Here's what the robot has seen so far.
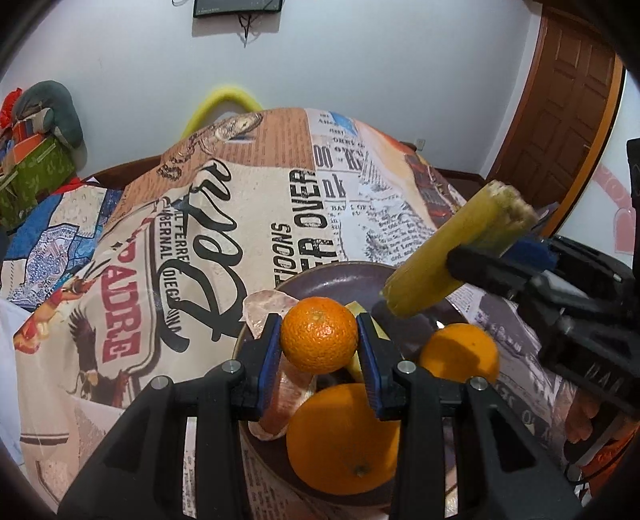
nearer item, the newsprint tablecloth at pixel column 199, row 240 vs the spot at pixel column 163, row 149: newsprint tablecloth at pixel column 199, row 240
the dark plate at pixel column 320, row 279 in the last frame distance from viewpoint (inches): 7.8
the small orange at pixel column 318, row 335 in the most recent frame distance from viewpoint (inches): 3.8
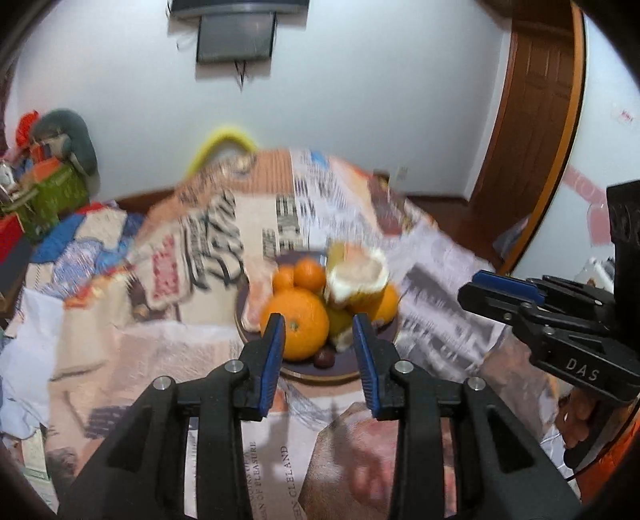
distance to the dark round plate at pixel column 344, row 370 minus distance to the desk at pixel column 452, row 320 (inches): -2.6
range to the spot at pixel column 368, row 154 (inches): 62.1
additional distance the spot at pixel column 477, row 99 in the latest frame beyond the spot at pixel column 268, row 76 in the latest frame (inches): 15.0
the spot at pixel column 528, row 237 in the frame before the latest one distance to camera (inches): 4.2
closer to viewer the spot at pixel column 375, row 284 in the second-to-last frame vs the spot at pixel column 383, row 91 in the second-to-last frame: spot at pixel column 375, row 284 in the second-to-last frame
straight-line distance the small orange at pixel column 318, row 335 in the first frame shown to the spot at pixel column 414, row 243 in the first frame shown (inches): 8.4
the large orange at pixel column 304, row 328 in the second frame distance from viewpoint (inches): 8.3
